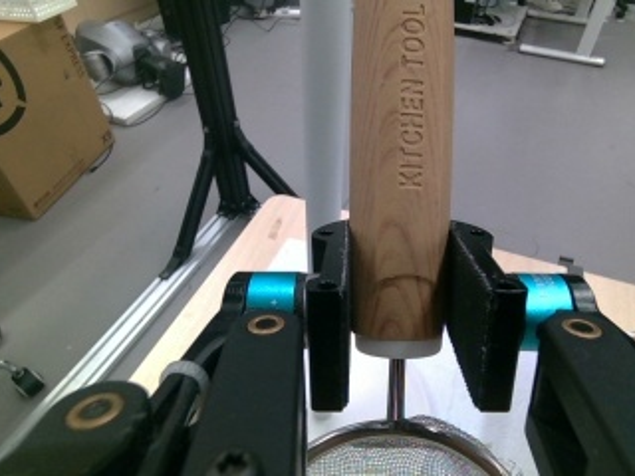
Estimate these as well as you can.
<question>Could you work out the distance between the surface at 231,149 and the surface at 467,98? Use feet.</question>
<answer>4.8</answer>
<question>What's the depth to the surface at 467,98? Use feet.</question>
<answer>7.3</answer>
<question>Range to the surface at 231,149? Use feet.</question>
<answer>4.5</answer>
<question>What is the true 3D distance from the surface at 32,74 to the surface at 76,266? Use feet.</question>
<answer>2.2</answer>
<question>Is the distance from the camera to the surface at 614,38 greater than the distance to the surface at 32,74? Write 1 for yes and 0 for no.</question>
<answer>1</answer>
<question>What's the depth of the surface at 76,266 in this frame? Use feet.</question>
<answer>4.7</answer>
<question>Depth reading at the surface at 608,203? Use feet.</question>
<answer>5.3</answer>
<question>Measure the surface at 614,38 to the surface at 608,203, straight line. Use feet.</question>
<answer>6.7</answer>
